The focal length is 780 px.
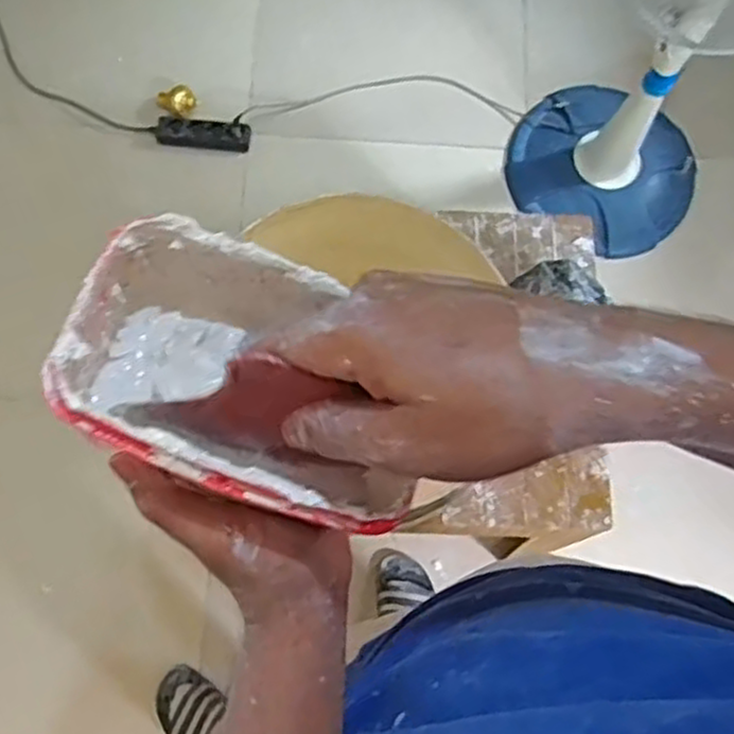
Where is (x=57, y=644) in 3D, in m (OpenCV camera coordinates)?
(-0.571, 0.508, 1.420)

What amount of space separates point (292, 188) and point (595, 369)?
1.406 m

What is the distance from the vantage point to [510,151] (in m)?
1.694

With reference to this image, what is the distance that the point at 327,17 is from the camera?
1749 millimetres

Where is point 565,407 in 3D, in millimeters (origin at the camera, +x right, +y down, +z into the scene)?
(62, 13, 252)

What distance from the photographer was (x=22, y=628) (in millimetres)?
1411

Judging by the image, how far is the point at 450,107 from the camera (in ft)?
5.667

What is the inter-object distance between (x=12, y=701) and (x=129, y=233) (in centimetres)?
134.9

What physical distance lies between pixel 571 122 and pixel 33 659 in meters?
1.483

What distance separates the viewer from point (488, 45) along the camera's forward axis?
5.741 ft

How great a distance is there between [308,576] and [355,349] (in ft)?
0.467

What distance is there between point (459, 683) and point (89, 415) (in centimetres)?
21.0

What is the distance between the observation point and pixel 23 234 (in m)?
1.554

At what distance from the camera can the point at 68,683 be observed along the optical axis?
1.407 m

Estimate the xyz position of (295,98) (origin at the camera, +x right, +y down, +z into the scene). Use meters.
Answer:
(-0.168, -0.613, 1.766)

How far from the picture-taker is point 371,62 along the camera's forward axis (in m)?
1.783

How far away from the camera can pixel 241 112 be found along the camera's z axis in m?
1.593
